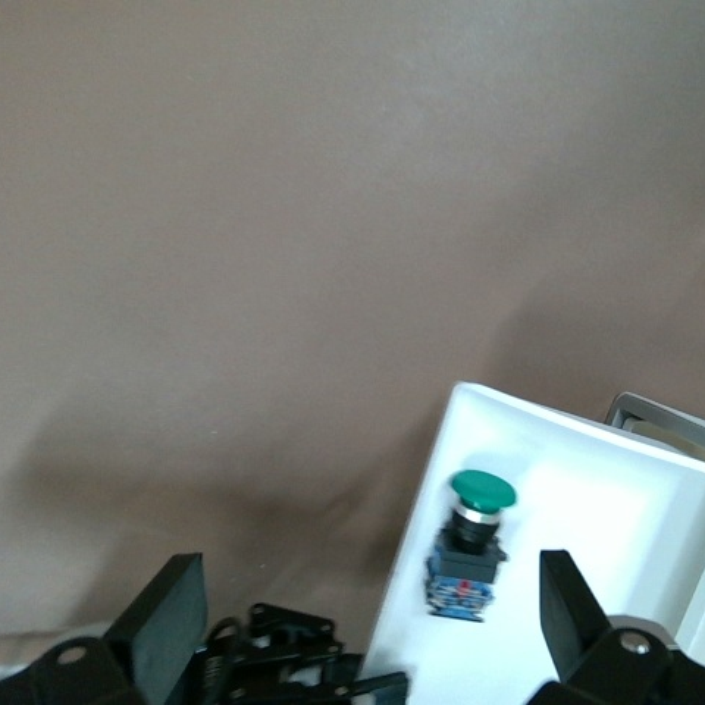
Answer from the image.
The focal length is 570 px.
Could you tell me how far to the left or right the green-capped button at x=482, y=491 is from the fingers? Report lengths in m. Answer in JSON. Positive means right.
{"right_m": 0.052}
